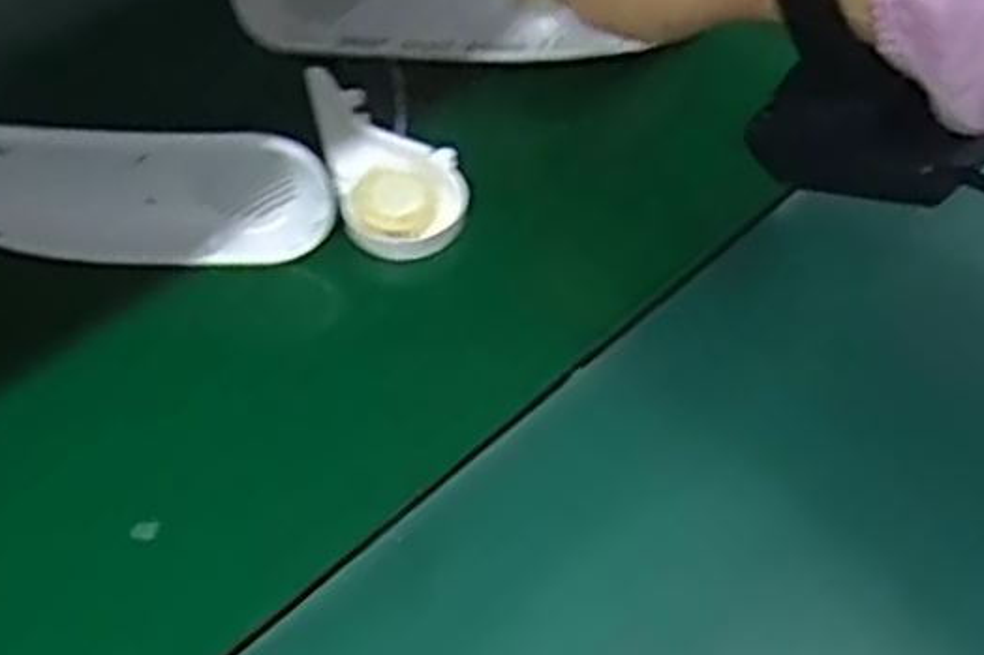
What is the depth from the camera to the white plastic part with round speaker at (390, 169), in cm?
47.8
